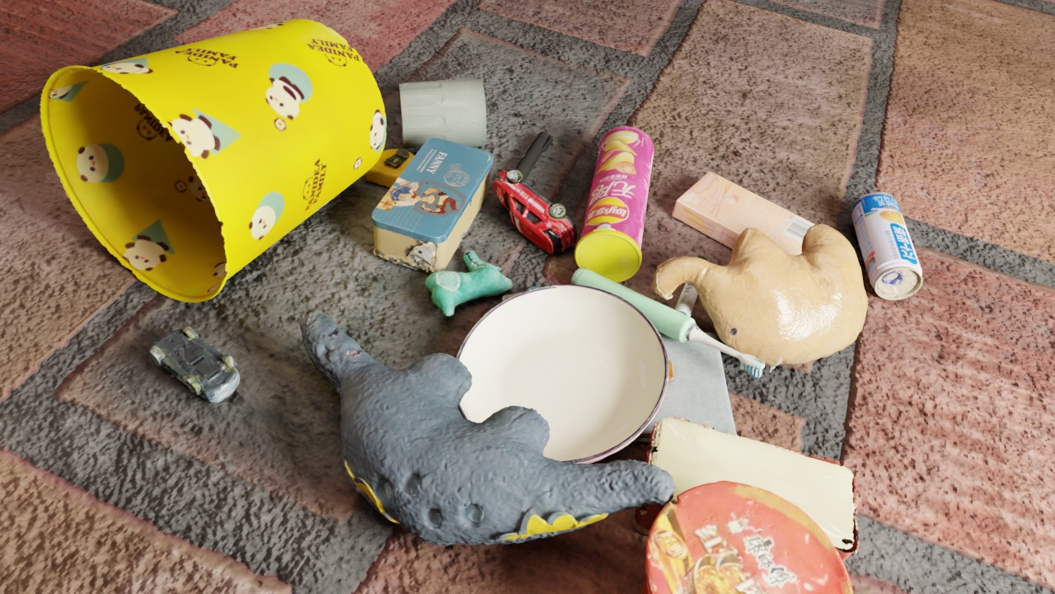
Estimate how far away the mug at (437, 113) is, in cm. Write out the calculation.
Endpoints: (400, 113), (486, 113)
Physical size ≈ 10.9 cm
Size in the image = 486 − 400 = 86 px
Focal length ≈ 760 px
Depth = focal length × physical size / size in the image = 760 × 10.9 / 86 = 96.3 cm
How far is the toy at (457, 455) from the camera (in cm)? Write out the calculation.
Endpoints: (308, 314), (660, 503)
Physical size ≈ 31.7 cm
Size in the image = √((660 − 308)² + (503 − 314)²) = 400 px
Depth = focal length × physical size / size in the image = 760 × 31.7 / 400 = 60.2 cm
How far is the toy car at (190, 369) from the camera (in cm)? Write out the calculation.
Endpoints: (161, 338), (235, 390)
Physical size ≈ 8.1 cm
Size in the image = √((235 − 161)² + (390 − 338)²) = 90 px
Depth = focal length × physical size / size in the image = 760 × 8.1 / 90 = 68.4 cm
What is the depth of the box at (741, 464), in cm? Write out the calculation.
Endpoints: (649, 440), (856, 520)
Physical size ≈ 18.1 cm
Size in the image = √((856 − 649)² + (520 − 440)²) = 222 px
Depth = focal length × physical size / size in the image = 760 × 18.1 / 222 = 62.0 cm
